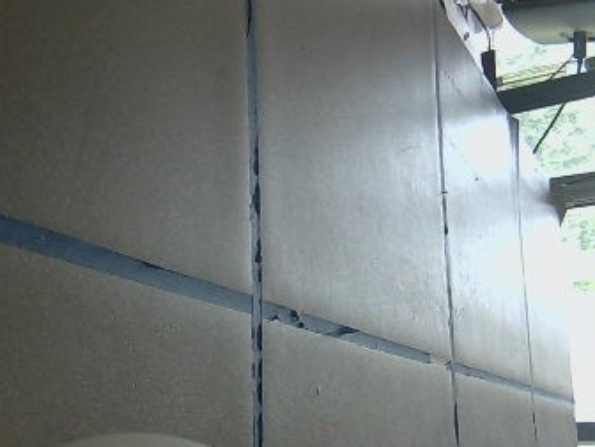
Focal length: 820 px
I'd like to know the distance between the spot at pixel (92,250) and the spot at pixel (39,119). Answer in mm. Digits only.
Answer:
55
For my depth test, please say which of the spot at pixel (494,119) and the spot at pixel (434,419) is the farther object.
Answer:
spot at pixel (494,119)
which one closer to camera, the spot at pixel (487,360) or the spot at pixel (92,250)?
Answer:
spot at pixel (92,250)
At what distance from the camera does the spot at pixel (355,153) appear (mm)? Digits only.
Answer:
616
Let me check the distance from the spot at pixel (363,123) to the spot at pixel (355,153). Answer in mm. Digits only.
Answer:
35
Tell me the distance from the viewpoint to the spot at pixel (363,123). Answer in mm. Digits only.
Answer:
640
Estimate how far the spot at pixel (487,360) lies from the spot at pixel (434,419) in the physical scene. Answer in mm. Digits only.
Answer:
217
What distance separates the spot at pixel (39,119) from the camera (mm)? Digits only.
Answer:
314
